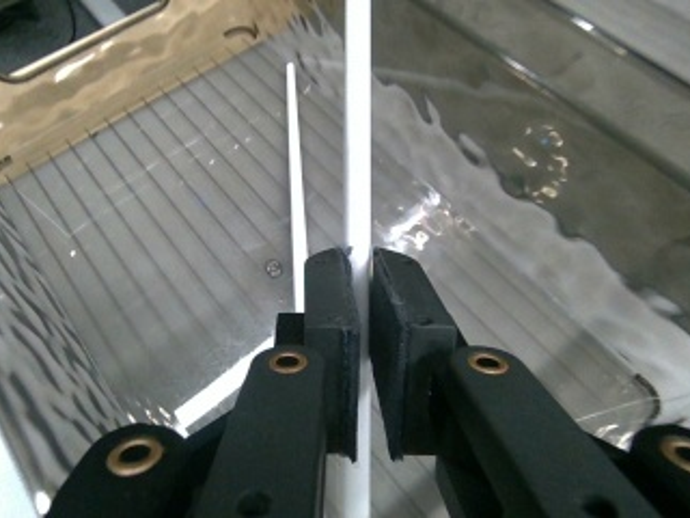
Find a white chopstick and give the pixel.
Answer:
(356,119)

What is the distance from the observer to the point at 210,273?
18.5 centimetres

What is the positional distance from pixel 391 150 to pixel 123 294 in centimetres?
12.8

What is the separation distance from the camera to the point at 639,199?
13.1cm

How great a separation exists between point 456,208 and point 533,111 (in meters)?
0.06

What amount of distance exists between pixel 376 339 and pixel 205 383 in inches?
3.69

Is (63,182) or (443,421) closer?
(443,421)

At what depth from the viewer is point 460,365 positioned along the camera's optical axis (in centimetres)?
7.2

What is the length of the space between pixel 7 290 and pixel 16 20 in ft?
0.37

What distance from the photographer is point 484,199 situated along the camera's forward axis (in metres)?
0.18

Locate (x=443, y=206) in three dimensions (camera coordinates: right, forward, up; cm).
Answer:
(4.1, 19.9, 2.2)

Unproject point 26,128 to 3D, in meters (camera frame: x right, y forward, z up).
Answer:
(-0.143, 0.201, 0.059)

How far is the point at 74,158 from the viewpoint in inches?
8.20

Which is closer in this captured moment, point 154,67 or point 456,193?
point 456,193

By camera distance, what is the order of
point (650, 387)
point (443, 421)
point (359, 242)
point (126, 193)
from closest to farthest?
point (443, 421), point (359, 242), point (650, 387), point (126, 193)

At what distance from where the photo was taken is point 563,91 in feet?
0.53

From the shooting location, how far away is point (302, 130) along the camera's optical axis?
21.6cm

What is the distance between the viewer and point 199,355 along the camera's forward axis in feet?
0.56
